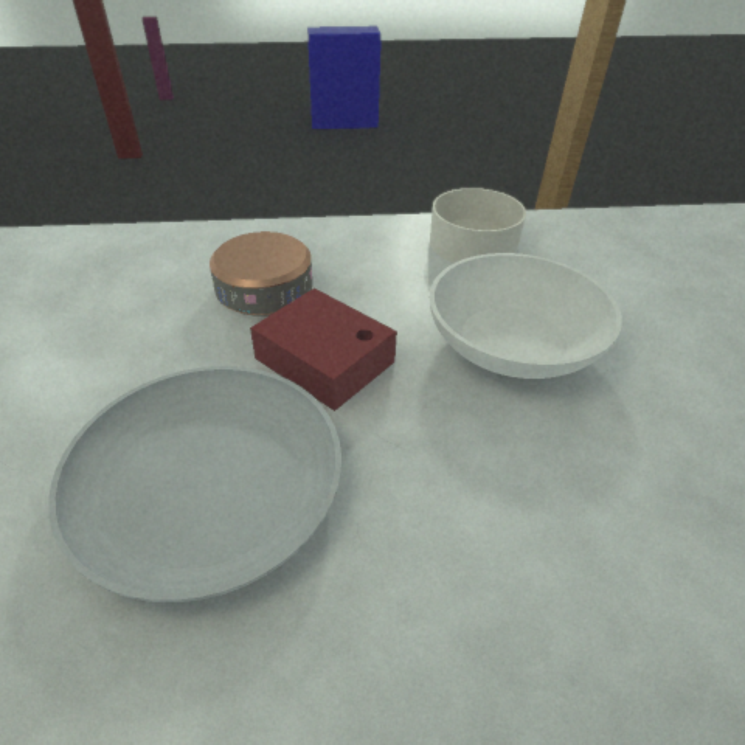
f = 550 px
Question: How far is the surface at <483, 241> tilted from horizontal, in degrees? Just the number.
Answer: 89

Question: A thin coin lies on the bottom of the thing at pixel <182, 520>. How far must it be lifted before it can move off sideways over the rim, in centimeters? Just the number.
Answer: 1.8

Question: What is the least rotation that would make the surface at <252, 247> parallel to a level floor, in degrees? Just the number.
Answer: 0

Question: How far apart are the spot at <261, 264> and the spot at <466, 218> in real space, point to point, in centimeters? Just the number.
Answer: 23.6

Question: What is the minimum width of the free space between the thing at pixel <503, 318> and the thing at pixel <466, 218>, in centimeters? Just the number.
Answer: 4.2

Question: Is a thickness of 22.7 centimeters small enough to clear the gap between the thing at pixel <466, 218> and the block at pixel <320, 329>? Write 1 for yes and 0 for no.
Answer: 0

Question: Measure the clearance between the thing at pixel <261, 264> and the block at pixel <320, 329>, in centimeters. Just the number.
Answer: 2.0

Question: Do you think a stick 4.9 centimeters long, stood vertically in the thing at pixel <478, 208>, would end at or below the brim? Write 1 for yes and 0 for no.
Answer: 0

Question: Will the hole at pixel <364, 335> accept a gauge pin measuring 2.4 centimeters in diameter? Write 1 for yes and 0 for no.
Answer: 0

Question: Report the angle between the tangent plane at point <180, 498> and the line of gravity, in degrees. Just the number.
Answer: 90

